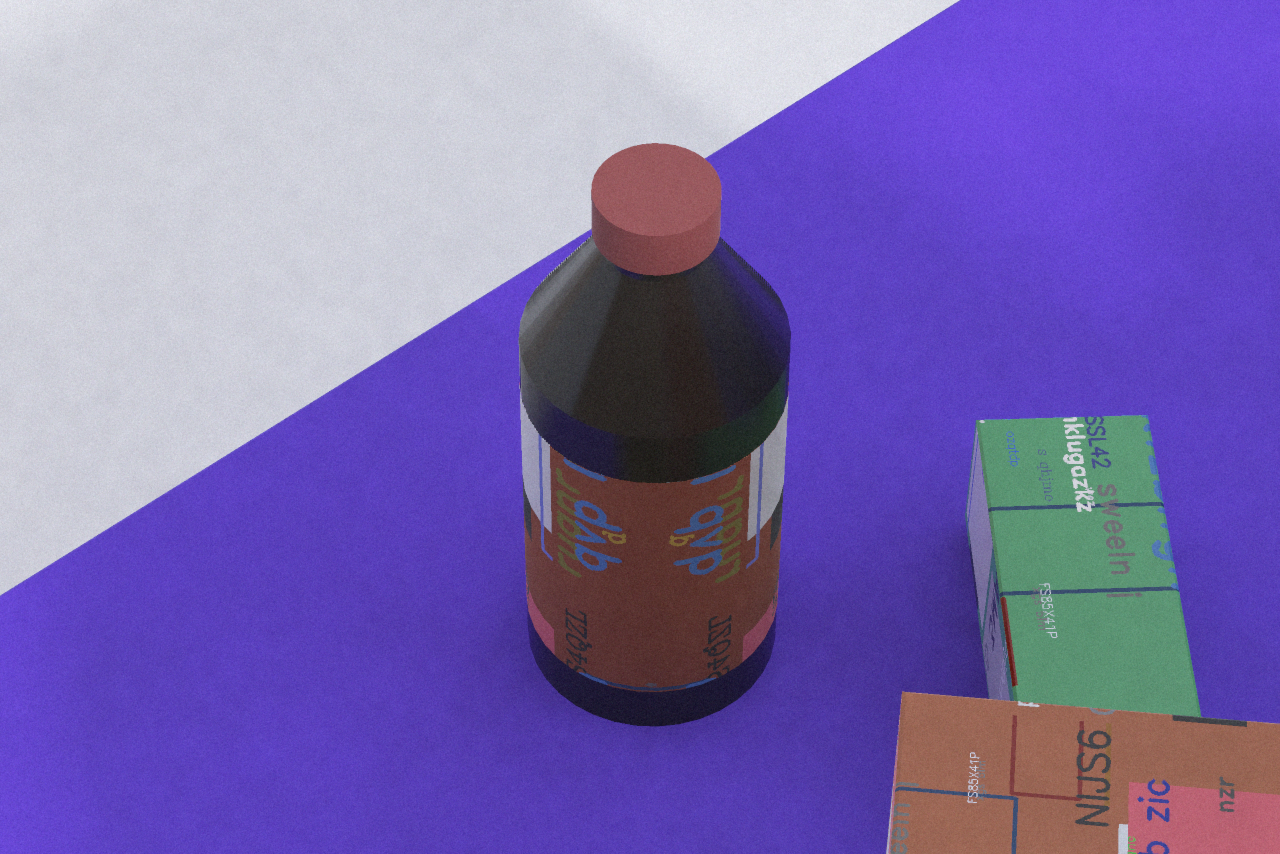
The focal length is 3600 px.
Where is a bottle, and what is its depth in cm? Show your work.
Pixel: (653, 451)
Opposite edges: (521, 435), (785, 435)
Span in the image = 785 - 521 = 264 px
True span ≈ 6.4 cm
Distance from the camera = focal length * true span / span in the image = 3600 * 6.4 / 264 = 87.3 cm
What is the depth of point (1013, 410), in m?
1.002
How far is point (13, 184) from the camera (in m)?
2.057
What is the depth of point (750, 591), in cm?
90.6
